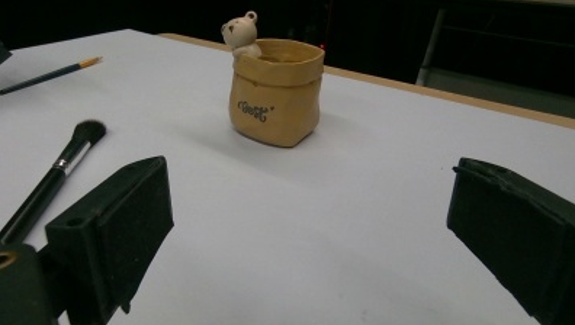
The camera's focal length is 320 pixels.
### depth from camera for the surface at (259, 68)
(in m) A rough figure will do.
0.25 meters

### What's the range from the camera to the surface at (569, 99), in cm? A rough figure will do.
132 centimeters

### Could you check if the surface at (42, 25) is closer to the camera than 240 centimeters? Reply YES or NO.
YES

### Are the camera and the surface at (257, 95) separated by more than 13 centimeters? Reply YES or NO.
YES

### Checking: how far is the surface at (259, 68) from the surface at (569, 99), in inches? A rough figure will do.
64 inches

